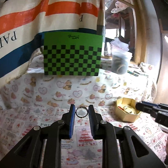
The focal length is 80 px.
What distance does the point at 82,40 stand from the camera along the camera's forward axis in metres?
0.197

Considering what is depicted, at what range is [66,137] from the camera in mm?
65

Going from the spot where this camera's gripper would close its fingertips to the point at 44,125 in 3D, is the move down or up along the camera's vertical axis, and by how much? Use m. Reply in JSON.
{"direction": "down", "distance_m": 0.088}

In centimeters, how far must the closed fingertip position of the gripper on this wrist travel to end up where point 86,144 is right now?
12.3

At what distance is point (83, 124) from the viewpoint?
228 mm

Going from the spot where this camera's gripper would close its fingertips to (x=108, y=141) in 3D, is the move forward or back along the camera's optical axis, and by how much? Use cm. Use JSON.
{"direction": "back", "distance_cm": 8.2}

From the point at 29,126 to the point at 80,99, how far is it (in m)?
0.211

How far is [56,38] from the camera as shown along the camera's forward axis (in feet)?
0.598

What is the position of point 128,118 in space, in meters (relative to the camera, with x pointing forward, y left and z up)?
(0.235, -0.164, -0.123)

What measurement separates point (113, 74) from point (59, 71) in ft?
0.644

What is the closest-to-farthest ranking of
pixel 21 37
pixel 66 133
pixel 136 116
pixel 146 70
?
1. pixel 66 133
2. pixel 21 37
3. pixel 136 116
4. pixel 146 70

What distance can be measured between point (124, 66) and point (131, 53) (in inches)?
2.59

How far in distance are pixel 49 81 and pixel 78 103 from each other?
13.9cm

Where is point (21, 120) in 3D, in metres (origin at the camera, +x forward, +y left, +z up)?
(0.193, 0.218, -0.125)

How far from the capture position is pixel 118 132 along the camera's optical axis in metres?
0.063

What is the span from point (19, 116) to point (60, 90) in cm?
19.8

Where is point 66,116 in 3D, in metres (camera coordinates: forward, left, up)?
(0.089, 0.021, -0.039)

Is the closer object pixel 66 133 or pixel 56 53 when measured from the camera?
pixel 66 133

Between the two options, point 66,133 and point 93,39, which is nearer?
point 66,133

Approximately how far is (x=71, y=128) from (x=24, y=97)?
296mm

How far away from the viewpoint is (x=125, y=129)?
6.1cm

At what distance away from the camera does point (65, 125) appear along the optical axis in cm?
7.4

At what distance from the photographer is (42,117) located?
8.91 inches

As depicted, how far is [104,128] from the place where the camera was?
0.066m

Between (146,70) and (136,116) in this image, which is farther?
(146,70)

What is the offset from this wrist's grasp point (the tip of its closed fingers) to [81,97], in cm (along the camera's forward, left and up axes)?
(17.2, 0.4, -1.5)

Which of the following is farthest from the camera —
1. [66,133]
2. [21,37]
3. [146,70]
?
[146,70]
